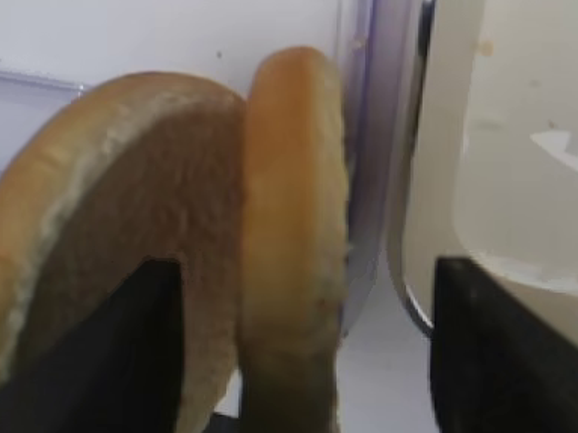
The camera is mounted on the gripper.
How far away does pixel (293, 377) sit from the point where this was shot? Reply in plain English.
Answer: The camera sees pixel (293, 377) at a depth of 10.6 centimetres.
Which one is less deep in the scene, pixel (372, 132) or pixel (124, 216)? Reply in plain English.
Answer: Between pixel (372, 132) and pixel (124, 216), the one more in the foreground is pixel (124, 216).
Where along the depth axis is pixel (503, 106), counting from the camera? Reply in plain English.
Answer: Pixel (503, 106) appears at a camera distance of 16.5 centimetres.
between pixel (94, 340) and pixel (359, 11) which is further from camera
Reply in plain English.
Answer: Depth comparison of pixel (94, 340) and pixel (359, 11): the farther is pixel (359, 11).
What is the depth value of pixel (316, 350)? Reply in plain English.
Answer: The z-distance from the camera to pixel (316, 350) is 10.5 centimetres.
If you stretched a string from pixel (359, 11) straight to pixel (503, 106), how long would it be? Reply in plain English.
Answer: Pixel (503, 106) lies at a distance from pixel (359, 11) of about 3.9 centimetres.
